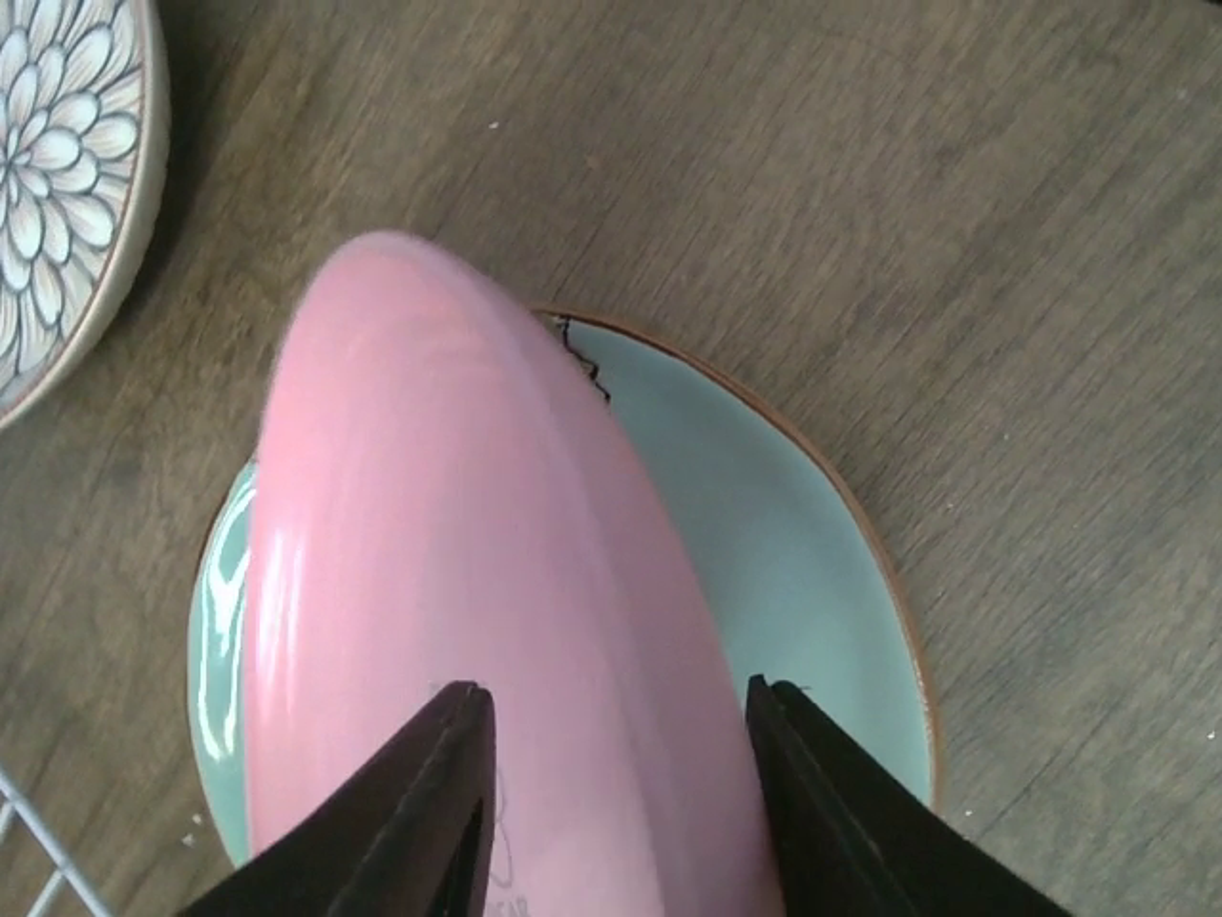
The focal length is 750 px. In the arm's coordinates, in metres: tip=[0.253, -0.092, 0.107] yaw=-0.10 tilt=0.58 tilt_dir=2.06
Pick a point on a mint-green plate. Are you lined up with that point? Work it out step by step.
Mint-green plate: pixel (795, 572)
Where the gripper would land: (741, 621)
Offset right in the image ≈ 0.013 m
Offset up in the image ≈ 0.012 m
Image right, in the arm's axes = (cos(yaw), sin(yaw)) = (cos(-0.10), sin(-0.10)) = (0.995, -0.100)
Image up, in the arm's axes = (-sin(yaw), cos(yaw)) = (0.100, 0.995)
Move = offset right × image right + offset up × image up = 0.013 × (0.995, -0.100) + 0.012 × (0.100, 0.995) = (0.014, 0.011) m
Goal = tip + move = (0.253, -0.092) + (0.014, 0.011) = (0.267, -0.081) m
Distance to move = √(0.014² + 0.011²) = 0.018 m
Lined up (within 0.02 m)? 0.018 < 0.02, so yes
